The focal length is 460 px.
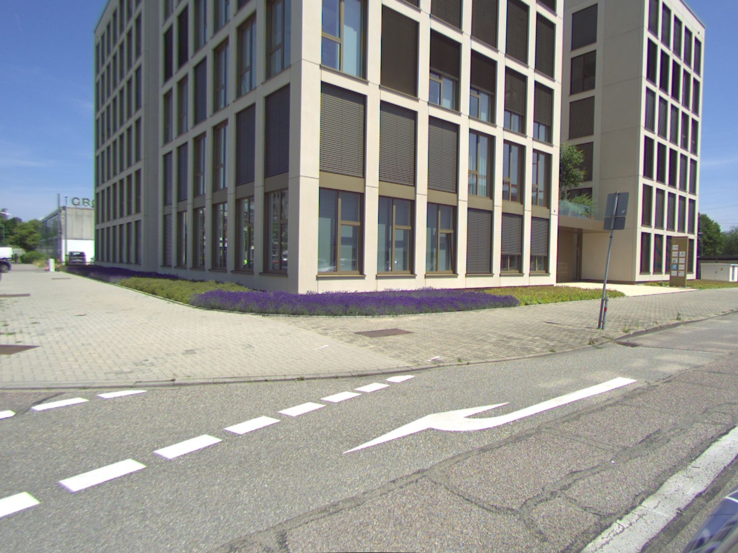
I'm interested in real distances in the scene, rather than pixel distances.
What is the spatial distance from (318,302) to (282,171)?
6.36 m

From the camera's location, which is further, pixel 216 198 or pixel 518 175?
pixel 518 175

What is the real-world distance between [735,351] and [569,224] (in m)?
22.9

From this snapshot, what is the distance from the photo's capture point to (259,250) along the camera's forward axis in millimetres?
17571

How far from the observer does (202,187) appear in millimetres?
22943

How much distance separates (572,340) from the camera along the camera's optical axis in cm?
1028

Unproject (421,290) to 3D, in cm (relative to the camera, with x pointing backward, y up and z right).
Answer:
(-1820, -52, 210)

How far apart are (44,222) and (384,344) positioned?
8715 centimetres

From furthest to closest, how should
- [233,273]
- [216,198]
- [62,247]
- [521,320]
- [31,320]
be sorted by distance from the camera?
1. [62,247]
2. [216,198]
3. [233,273]
4. [521,320]
5. [31,320]

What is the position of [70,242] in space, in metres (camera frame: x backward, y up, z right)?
(-61.13, 4.39, -39.64)

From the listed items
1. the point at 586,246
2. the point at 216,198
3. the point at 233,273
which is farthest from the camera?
the point at 586,246

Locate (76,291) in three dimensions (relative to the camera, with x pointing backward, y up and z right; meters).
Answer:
(-18.14, -0.55, -11.53)

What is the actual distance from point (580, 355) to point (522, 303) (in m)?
8.42

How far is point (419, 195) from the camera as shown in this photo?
1884cm

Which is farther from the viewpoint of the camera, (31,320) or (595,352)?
(31,320)

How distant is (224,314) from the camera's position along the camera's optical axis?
12000 millimetres

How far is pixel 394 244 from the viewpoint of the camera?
18348 millimetres

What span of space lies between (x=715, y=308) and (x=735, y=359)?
38.8 ft

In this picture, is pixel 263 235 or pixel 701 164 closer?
pixel 263 235

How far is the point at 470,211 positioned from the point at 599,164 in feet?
67.0

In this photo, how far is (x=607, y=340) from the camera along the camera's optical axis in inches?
410

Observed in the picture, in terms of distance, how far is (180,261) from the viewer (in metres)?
26.1

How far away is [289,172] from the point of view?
15774mm
